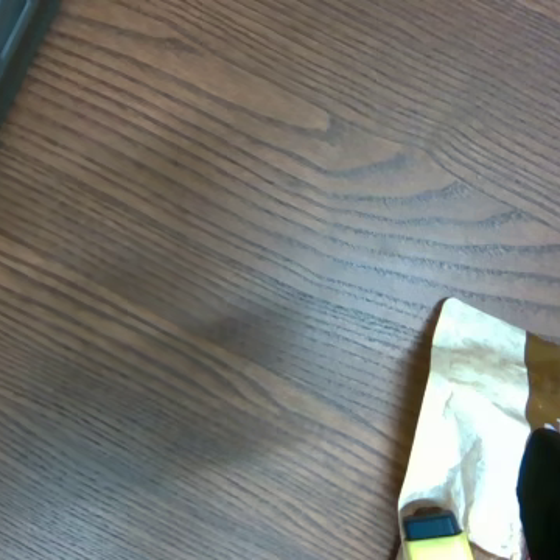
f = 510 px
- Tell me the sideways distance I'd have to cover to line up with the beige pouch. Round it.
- Right 13 centimeters
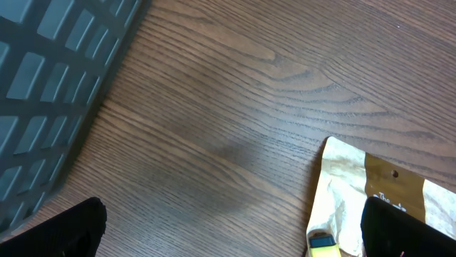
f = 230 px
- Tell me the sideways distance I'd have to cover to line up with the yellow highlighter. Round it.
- Right 8 centimeters
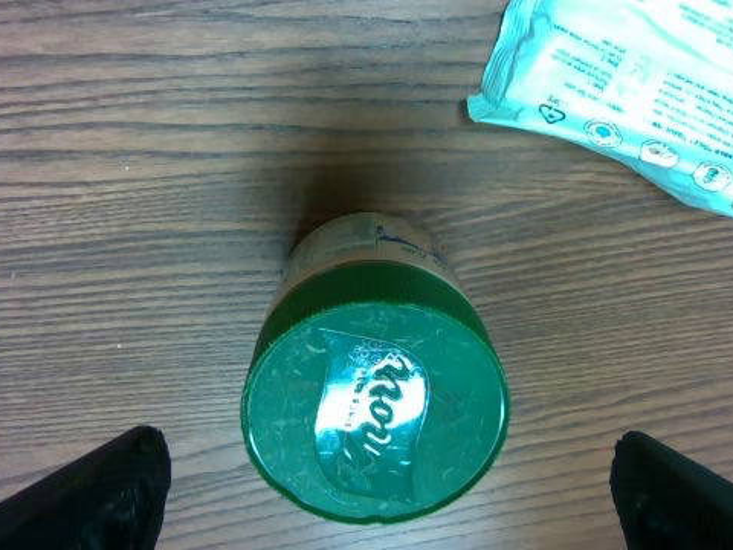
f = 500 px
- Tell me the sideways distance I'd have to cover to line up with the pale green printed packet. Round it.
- Right 10 centimeters
